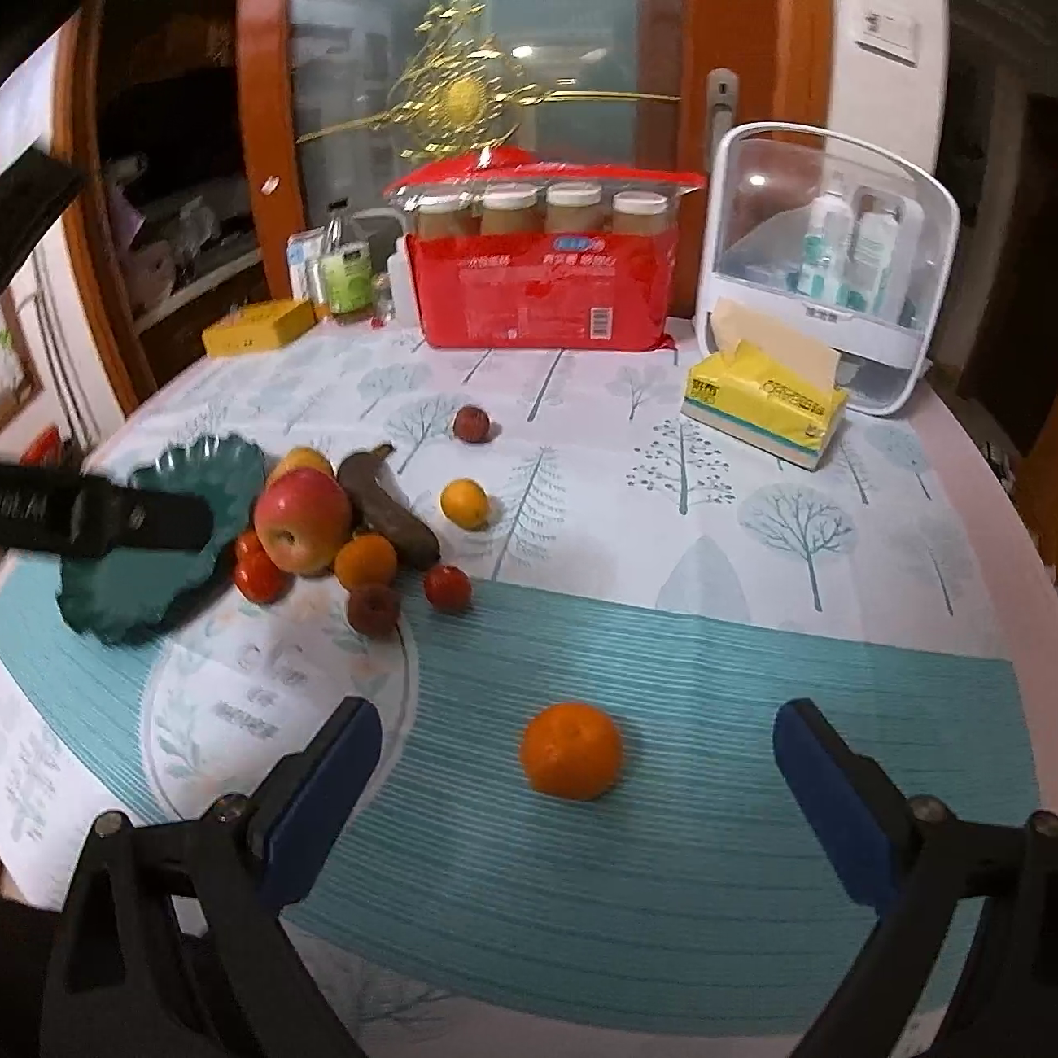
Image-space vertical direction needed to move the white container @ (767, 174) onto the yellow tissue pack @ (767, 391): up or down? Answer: down
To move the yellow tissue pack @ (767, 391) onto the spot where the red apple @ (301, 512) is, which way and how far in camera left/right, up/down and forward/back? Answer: left 32.9 cm, down 11.3 cm, back 10.9 cm
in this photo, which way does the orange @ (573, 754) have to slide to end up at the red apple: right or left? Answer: left
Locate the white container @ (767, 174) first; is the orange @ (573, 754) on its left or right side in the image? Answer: left
